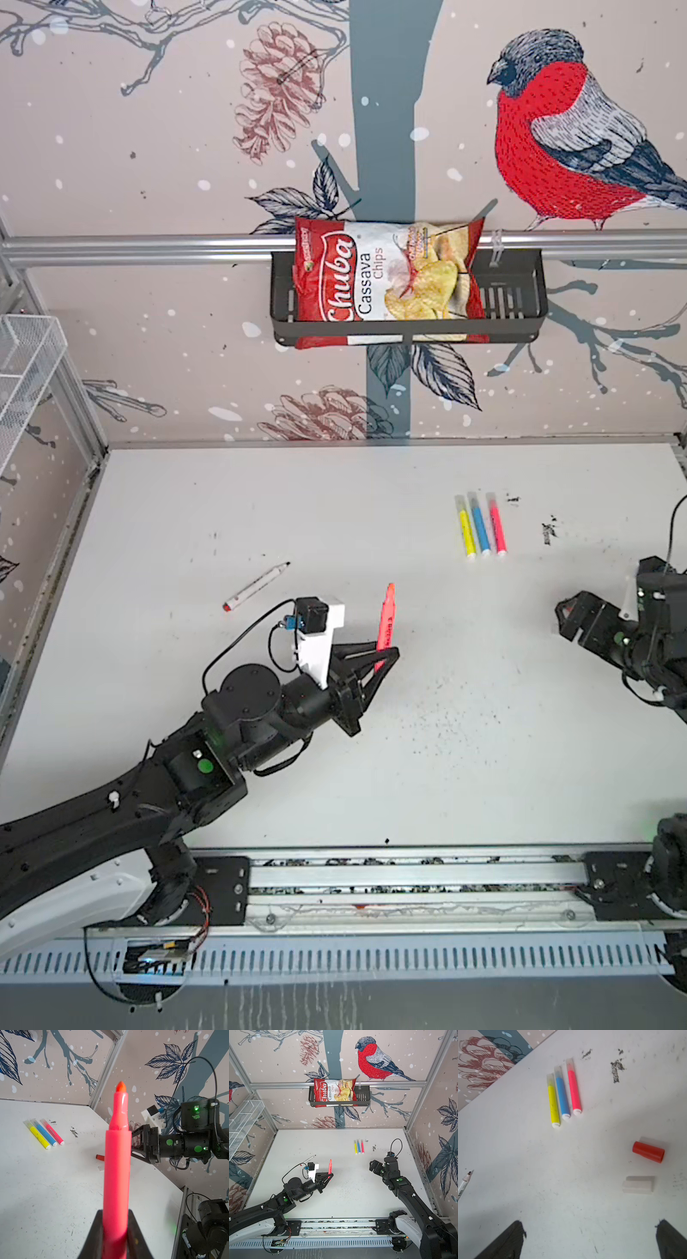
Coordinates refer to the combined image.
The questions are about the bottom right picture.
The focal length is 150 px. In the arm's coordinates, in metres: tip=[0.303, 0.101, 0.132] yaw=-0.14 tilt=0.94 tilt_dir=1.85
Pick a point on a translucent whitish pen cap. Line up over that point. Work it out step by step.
Translucent whitish pen cap: at (639, 1184)
Spot straight below the gripper: (634, 1214)
Gap right in the image ≈ 0.011 m
Gap up in the image ≈ 0.035 m
Image right, in the arm's axes = (cos(yaw), sin(yaw)) = (cos(-0.14), sin(-0.14)) = (0.990, -0.140)
Image up, in the arm's axes = (-sin(yaw), cos(yaw)) = (0.140, 0.990)
Move = gap right × image right + gap up × image up = 0.011 × (0.990, -0.140) + 0.035 × (0.140, 0.990) = (0.016, 0.033) m
Target = tip + move = (0.303, 0.101) + (0.016, 0.033) = (0.319, 0.134) m
Distance to move = √(0.016² + 0.033²) = 0.037 m
Lined up before the move (within 0.02 m)? 0.037 ≥ 0.02, so no
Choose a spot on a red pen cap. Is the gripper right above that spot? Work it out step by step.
Red pen cap: at (648, 1152)
Spot straight below the gripper: (634, 1214)
Gap right in the image ≈ 0.030 m
Gap up in the image ≈ 0.071 m
Image right, in the arm's axes = (cos(yaw), sin(yaw)) = (cos(-0.14), sin(-0.14)) = (0.990, -0.140)
Image up, in the arm's axes = (-sin(yaw), cos(yaw)) = (0.140, 0.990)
Move = gap right × image right + gap up × image up = 0.030 × (0.990, -0.140) + 0.071 × (0.140, 0.990) = (0.040, 0.066) m
Target = tip + move = (0.303, 0.101) + (0.040, 0.066) = (0.343, 0.167) m
Distance to move = √(0.040² + 0.066²) = 0.077 m
Lined up (within 0.02 m)? 0.077 ≥ 0.02, so no
